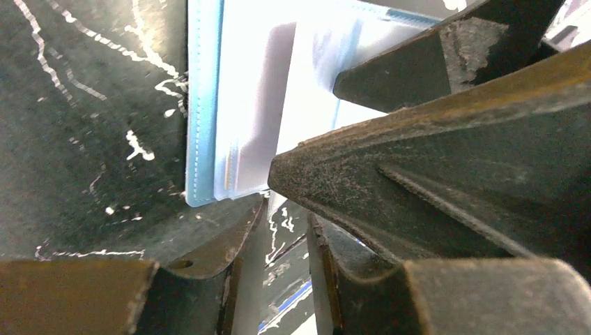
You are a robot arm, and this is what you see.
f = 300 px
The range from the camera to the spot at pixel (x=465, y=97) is 2.5in.
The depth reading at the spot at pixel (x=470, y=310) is 1.2in.
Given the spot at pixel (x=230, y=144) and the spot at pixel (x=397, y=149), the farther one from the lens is the spot at pixel (x=230, y=144).
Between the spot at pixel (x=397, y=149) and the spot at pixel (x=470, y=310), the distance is 1.8in.
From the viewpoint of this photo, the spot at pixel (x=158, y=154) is 5.2in away.
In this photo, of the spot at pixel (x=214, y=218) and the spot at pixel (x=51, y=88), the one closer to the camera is the spot at pixel (x=51, y=88).
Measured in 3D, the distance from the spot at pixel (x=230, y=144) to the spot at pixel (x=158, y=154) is 1.3in.
